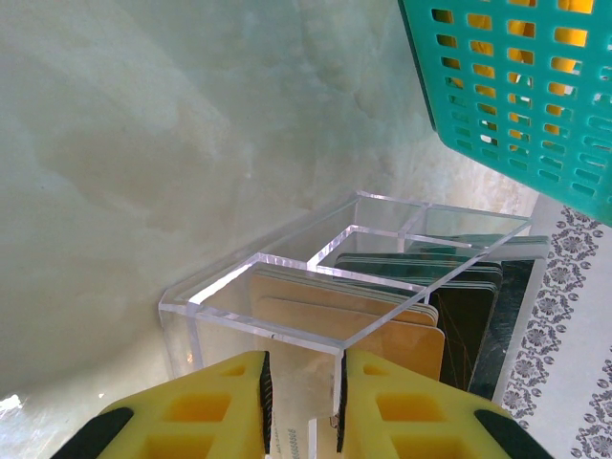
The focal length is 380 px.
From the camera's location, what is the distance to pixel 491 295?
0.384ft

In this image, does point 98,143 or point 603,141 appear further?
point 603,141

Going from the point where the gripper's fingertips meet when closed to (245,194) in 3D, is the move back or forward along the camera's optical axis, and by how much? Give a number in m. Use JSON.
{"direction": "forward", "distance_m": 0.018}

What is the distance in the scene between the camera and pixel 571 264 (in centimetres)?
67.1

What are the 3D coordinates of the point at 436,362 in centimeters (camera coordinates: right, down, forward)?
(3.7, 3.5, 10.1)

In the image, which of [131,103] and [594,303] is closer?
[131,103]

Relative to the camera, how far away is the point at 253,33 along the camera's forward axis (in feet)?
0.319

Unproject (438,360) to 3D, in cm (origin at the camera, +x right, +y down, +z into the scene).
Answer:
(3.7, 3.4, 10.1)

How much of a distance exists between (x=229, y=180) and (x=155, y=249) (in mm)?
28

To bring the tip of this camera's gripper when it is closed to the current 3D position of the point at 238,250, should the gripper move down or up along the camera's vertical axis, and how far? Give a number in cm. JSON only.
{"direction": "up", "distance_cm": 2.9}

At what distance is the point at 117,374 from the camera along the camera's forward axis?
0.096 metres

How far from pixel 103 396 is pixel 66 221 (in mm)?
48

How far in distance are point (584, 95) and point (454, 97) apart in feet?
0.185

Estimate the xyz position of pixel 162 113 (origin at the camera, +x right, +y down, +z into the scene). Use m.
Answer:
(-0.031, -0.027, 0.085)

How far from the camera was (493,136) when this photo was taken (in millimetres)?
167

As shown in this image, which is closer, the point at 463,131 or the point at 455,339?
the point at 455,339

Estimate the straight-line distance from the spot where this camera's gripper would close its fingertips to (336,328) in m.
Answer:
0.016

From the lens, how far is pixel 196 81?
8.9 centimetres

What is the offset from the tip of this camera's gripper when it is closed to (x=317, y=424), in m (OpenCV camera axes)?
(0.004, 0.018, 0.008)

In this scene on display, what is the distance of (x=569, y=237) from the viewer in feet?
2.238

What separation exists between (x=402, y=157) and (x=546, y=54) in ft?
0.256

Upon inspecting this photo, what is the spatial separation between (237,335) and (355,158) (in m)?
0.088

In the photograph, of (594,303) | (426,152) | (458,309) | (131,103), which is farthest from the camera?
(594,303)

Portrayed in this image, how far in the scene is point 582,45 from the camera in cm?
10.6

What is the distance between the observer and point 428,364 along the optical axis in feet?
0.334

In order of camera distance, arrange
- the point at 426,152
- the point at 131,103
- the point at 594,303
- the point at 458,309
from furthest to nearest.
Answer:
1. the point at 594,303
2. the point at 426,152
3. the point at 458,309
4. the point at 131,103
